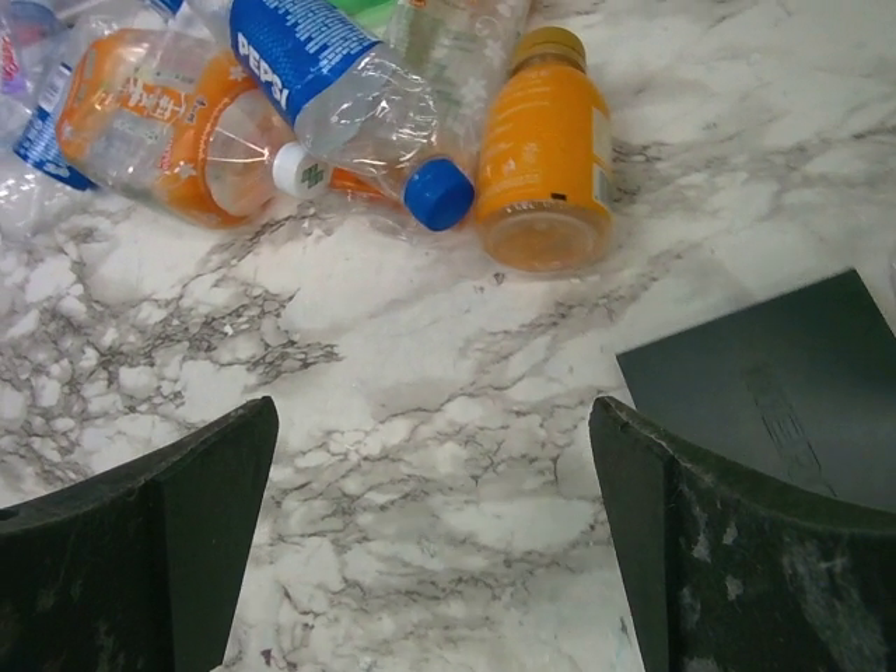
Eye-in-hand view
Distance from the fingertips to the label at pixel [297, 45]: 22cm.
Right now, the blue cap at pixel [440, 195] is 13cm from the gripper tips.
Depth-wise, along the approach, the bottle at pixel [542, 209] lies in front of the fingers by 11cm.
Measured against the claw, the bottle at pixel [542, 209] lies right.
